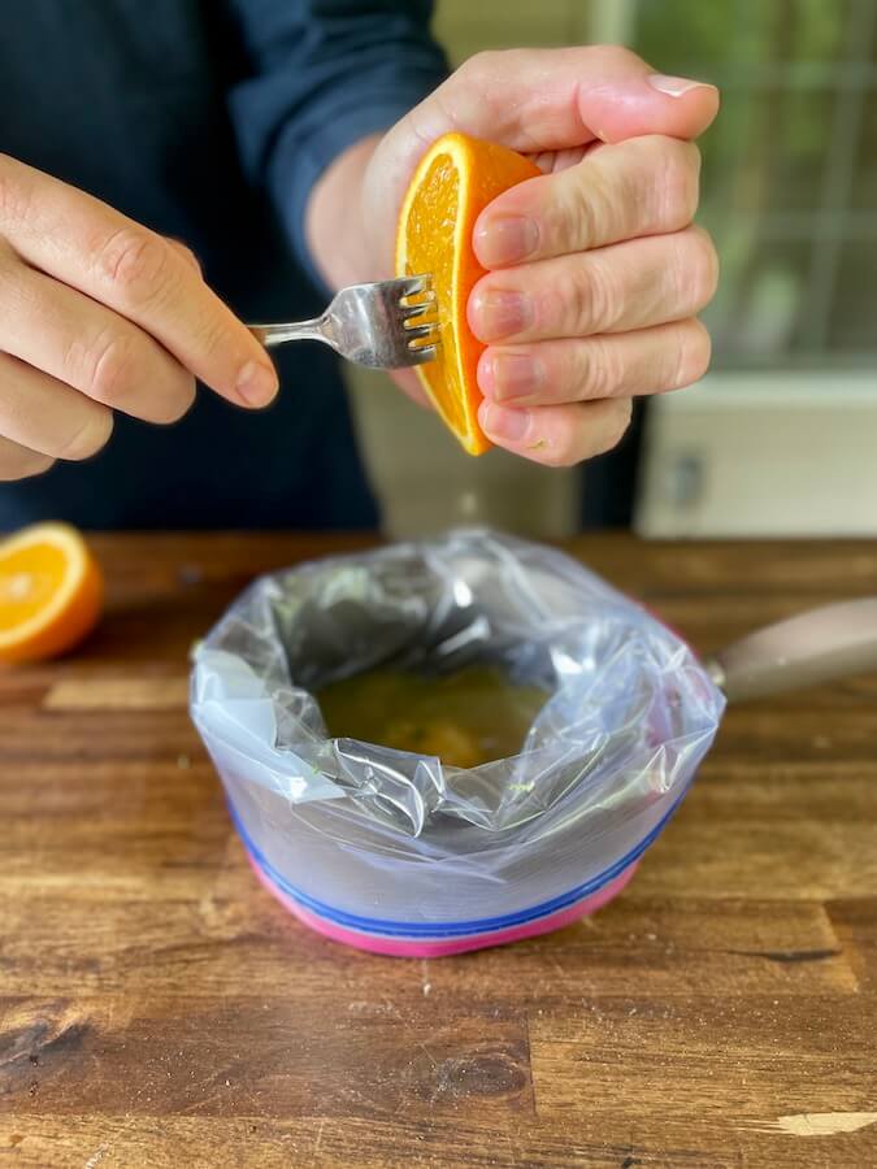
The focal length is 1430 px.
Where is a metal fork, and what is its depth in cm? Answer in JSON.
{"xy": [370, 324], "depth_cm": 39.1}
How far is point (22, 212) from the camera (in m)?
0.370
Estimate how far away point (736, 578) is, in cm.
56.6
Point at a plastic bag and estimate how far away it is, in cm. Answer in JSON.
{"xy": [429, 807], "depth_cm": 38.7}
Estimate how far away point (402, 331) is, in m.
0.392
